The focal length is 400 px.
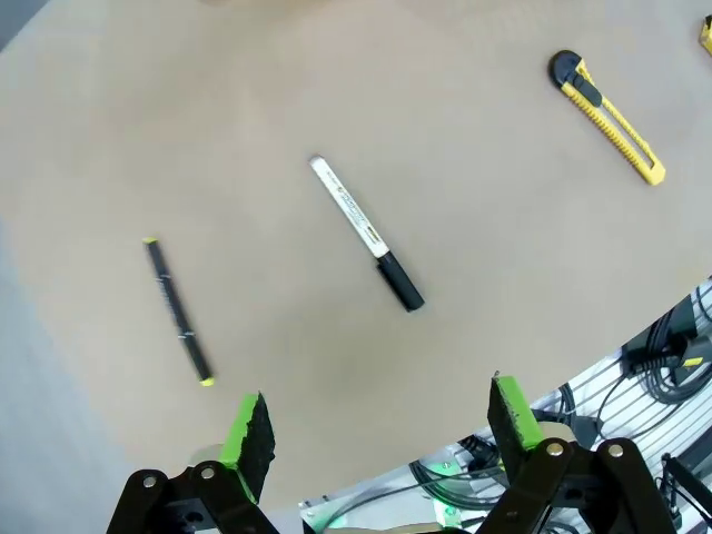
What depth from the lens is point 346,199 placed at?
0.970 feet

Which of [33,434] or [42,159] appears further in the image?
[33,434]

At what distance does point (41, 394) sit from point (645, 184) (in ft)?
2.594

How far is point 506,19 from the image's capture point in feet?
0.877

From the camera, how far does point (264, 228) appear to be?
0.997 ft

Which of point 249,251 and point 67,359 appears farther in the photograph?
point 67,359

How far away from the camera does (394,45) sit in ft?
0.905

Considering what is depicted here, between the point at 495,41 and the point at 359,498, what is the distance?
557 mm

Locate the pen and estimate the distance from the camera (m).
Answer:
(179,313), 0.314 m

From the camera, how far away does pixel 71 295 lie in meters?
0.322

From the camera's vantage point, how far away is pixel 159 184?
0.986ft

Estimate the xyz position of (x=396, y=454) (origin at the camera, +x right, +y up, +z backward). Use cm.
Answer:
(3.9, -16.5, -33.5)

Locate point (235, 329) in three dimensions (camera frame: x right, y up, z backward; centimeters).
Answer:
(-9.7, -4.9, -31.9)

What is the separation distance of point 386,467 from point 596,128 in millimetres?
351

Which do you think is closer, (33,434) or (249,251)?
(249,251)

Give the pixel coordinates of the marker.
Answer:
(362, 230)

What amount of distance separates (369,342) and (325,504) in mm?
347

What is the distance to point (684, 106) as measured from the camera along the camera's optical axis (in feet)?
0.880

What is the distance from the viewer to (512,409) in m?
0.110
